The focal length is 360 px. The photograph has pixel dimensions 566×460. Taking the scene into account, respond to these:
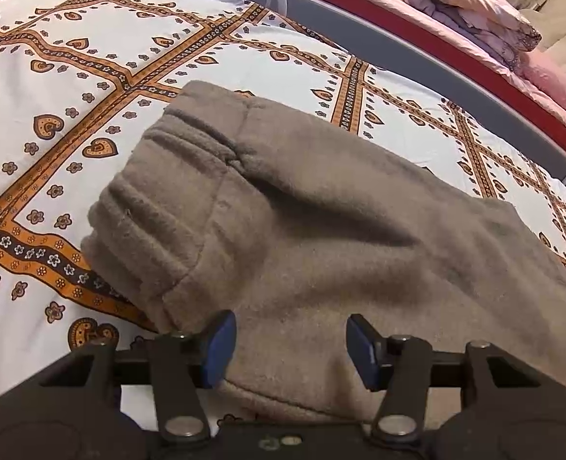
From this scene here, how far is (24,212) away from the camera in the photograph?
0.179 meters

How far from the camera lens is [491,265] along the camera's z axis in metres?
0.231

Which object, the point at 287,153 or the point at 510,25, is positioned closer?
the point at 287,153

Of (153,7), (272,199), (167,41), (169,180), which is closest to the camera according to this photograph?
(169,180)

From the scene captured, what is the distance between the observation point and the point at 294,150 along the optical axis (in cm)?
21.8

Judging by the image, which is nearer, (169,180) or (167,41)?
(169,180)

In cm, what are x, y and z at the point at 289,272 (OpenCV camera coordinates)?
(0.3, 2.1, 18.3)

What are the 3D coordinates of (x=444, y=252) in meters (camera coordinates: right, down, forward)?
(0.109, 0.015, 0.227)

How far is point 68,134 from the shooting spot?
0.229 metres

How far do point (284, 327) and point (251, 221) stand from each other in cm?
5.4

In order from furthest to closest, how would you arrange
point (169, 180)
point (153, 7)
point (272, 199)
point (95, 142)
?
point (153, 7) → point (95, 142) → point (272, 199) → point (169, 180)

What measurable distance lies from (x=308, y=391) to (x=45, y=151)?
0.228 metres

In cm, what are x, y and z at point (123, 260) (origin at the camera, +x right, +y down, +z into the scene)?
(-6.6, 1.2, 14.0)

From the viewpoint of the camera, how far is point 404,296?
19.9 centimetres

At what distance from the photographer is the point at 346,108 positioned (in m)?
0.378

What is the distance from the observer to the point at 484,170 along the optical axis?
436 mm

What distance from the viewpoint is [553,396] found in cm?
5.6

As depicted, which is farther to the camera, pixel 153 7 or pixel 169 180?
pixel 153 7

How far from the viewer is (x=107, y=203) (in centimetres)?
13.7

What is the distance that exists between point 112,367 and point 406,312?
0.161 m

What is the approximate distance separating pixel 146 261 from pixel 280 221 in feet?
0.265

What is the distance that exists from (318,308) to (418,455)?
0.420 feet

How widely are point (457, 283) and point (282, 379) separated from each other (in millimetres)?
141
